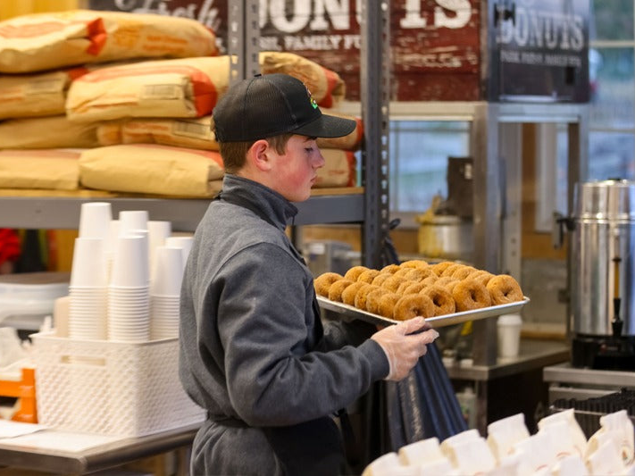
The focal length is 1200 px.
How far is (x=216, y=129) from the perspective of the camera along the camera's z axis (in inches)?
101

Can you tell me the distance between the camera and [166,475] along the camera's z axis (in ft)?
10.8

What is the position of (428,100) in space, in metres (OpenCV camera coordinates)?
(0.44, -0.55, 4.78)

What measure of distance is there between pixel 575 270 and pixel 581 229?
0.53ft

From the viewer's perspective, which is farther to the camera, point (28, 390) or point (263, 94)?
point (28, 390)

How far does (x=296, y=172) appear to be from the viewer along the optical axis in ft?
8.27

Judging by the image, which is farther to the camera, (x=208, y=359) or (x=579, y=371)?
(x=579, y=371)

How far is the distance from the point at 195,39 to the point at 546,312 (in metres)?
2.41

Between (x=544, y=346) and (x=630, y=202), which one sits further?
(x=544, y=346)

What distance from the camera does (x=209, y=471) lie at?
2531mm

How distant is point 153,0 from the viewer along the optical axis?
486 cm

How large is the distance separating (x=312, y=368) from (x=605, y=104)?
162 inches

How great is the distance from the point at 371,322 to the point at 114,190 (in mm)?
1269

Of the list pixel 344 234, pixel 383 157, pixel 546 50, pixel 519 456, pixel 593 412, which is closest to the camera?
pixel 519 456

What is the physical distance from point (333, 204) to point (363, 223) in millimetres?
283

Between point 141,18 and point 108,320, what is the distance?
1.23 metres

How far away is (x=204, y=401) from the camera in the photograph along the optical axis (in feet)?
8.26

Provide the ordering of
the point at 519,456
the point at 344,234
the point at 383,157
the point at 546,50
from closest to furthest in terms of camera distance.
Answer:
the point at 519,456
the point at 383,157
the point at 546,50
the point at 344,234

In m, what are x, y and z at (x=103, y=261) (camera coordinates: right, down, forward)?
(-0.57, 0.06, 3.19)

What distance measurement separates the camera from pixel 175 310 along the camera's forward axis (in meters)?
3.21

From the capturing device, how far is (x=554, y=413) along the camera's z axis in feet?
9.92

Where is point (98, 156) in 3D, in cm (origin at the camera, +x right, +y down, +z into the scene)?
(-68, -25, 372)

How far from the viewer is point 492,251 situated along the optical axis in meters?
4.66
